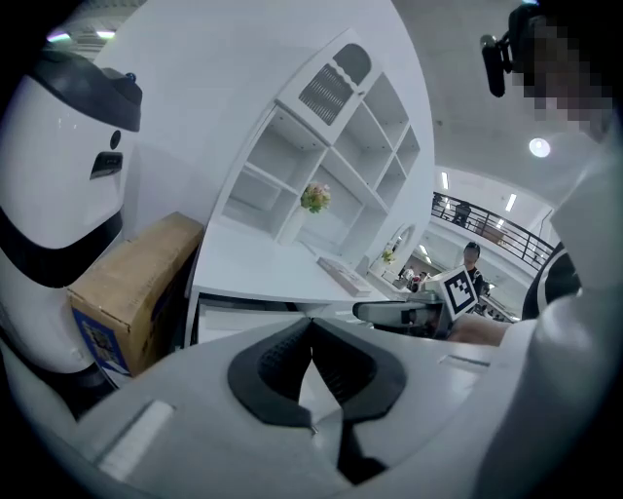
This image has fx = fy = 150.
**how much farther is the point at [436, 158] compared to the point at [254, 212]
I need it in cm. A rough figure will do.**
Approximately 259 cm.

**Depth estimate for the point at [197, 215], please. I need it in cm. A rough figure will do.**
Approximately 65 cm.

**camera to the point at [304, 248] distance pls
I need it in cm. A rough figure will do.**
Approximately 91 cm.

**distance from camera to the point at [217, 287] in cm? A rough figure will do.**
Approximately 25 cm.

